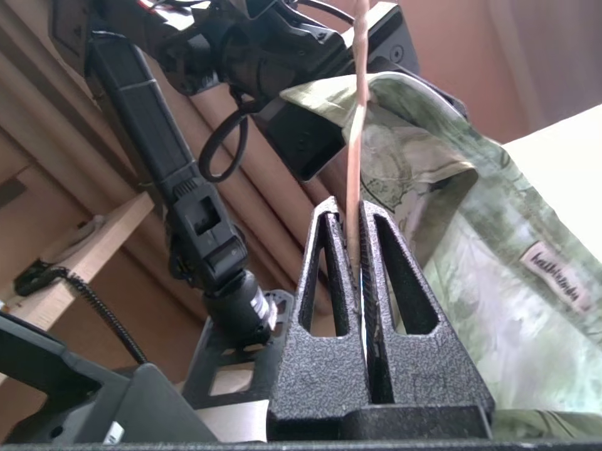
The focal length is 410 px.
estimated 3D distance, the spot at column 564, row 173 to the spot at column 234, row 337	53.5 centimeters
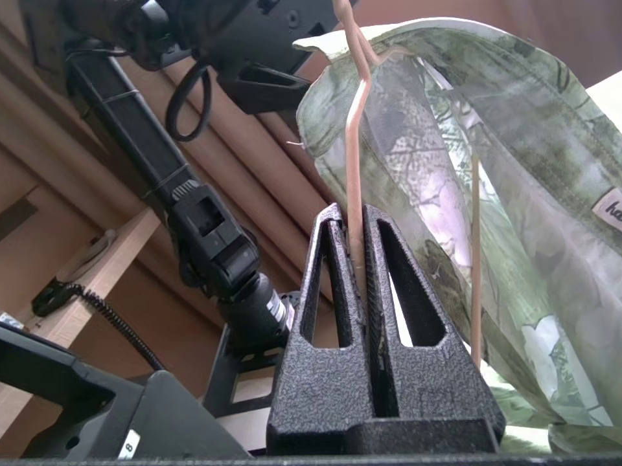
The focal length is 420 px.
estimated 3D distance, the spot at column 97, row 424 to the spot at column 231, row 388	34.4 centimeters
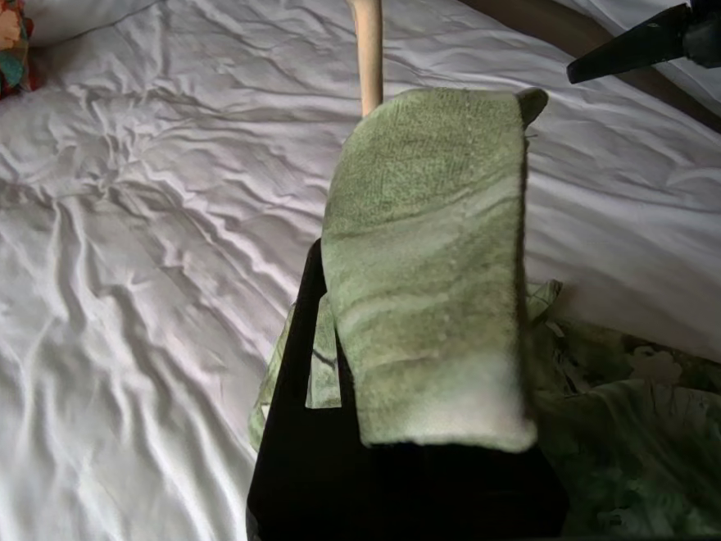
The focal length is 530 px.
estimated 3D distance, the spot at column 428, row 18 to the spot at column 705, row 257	50.2 centimeters
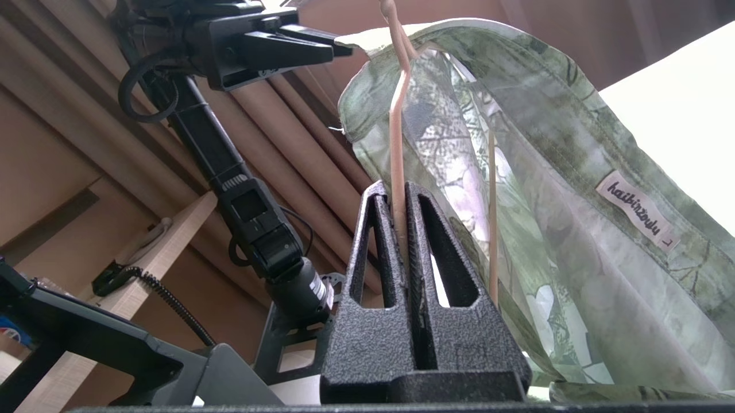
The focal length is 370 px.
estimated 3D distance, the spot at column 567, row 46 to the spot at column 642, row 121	89.9 centimeters
